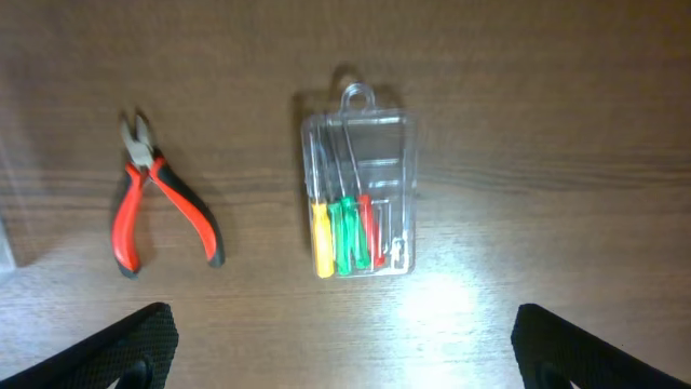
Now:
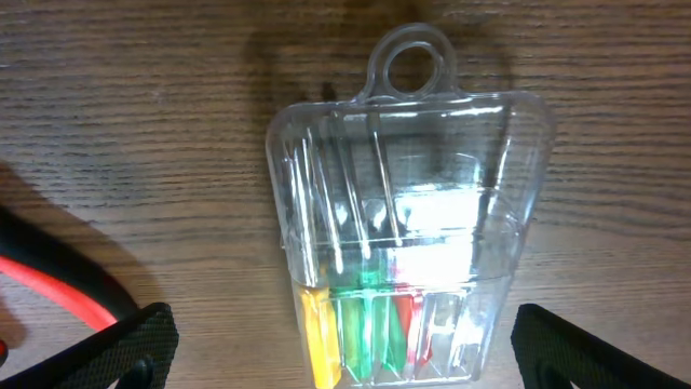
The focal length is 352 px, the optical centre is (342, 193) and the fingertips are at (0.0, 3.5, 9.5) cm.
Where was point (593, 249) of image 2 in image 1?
[464, 198]
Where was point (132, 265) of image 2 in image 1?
[224, 205]
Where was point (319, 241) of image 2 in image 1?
[321, 173]
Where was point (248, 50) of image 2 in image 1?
[293, 98]
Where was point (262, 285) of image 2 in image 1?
[290, 220]
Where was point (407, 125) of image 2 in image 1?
[360, 128]
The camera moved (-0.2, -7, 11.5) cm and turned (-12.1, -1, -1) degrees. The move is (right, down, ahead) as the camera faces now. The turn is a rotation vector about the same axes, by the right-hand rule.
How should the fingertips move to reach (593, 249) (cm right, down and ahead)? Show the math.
Match in image 1: (464, 198)
Lens distortion: small
With the camera's turn undone = (464, 198) rotated by (12.1, 1, 1) degrees = (474, 125)
Parallax in y = 125 - 249 = -124 px
Pixels from centre = 125 - 193 = -68 px
Depth = (focal length * move down - pixels from centre * move ahead) / parallax = (352 * (-7) - (-68) * 11.5) / (-124) = (-2464 - (-782)) / (-124) = -1682 / (-124) = 13.6 cm
Right of the camera: about 9.9 cm
Down from the camera: about 2.2 cm
Offset = (right, down, depth) - fingertips = (9.9, 2.2, 13.6) - (0.0, 3.5, 9.5) = (9.9, -1.3, 4.1) cm
If I closed now, would that point be between the fingertips? no
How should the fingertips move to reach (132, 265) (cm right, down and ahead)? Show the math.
Match in image 1: (224, 205)
Lens distortion: small
With the camera's turn undone = (224, 205) rotated by (12.1, 1, 1) degrees = (229, 128)
Parallax in y = 128 - 265 = -137 px
Pixels from centre = 128 - 193 = -65 px
Depth = (focal length * move down - pixels from centre * move ahead) / parallax = (352 * (-7) - (-65) * 11.5) / (-137) = (-2464 - (-747.5)) / (-137) = -1716.5 / (-137) = 12.5 cm
Right of the camera = (x - centre x) * depth / focal length = (132 - 342) * 12.5 / 352 = -7.5 cm
Down from the camera = (y - centre y) * depth / focal length = (265 - 193) * 12.5 / 352 = 2.6 cm
Offset = (right, down, depth) - fingertips = (-7.5, 2.6, 12.5) - (0.0, 3.5, 9.5) = (-7.5, -0.9, 3.0) cm
If I closed now, would that point be between the fingertips? no
